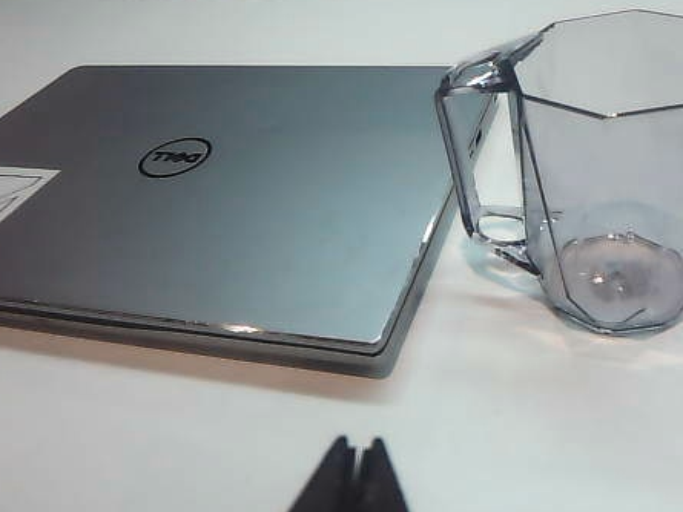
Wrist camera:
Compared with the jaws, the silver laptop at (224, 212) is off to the left.
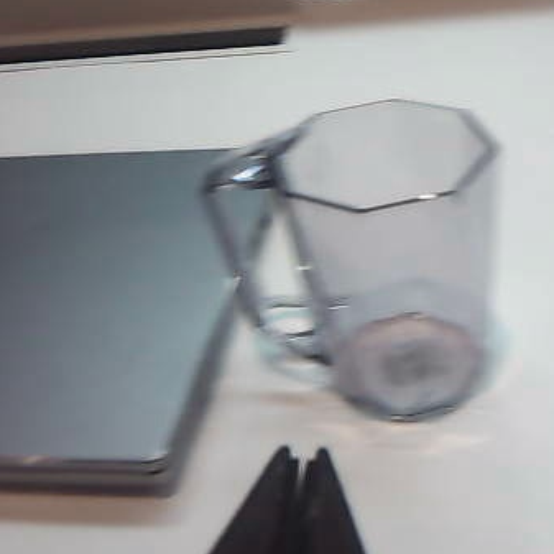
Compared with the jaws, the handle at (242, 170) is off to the left.
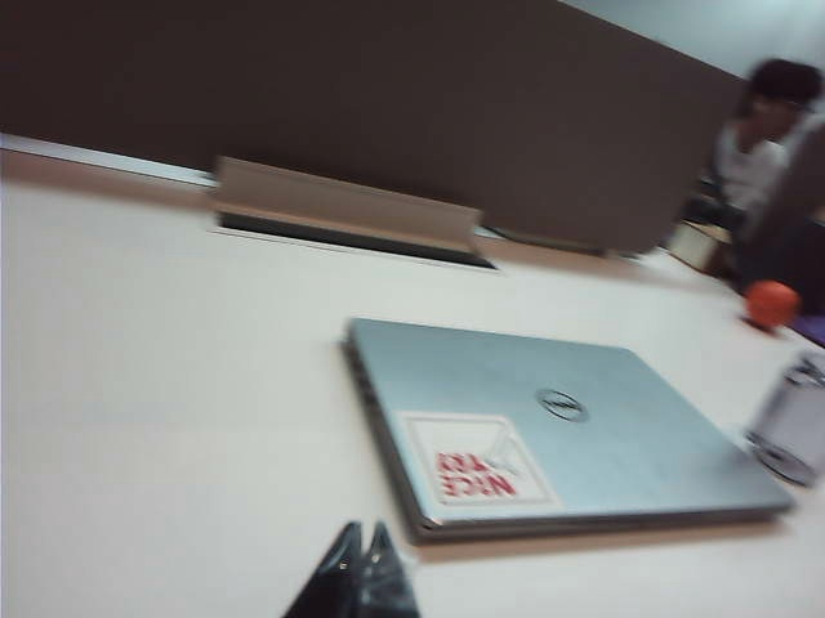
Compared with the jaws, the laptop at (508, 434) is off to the right.
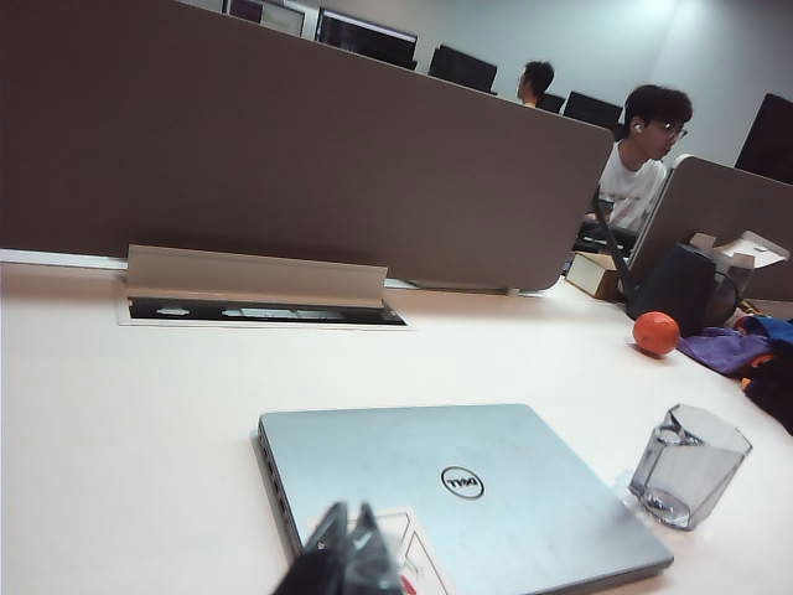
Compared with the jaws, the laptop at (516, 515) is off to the right.
